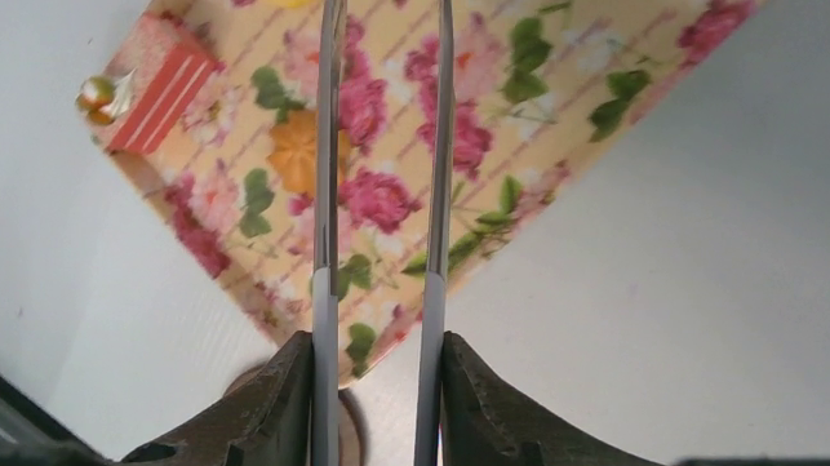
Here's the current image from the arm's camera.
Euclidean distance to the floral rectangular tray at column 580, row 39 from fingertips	17cm
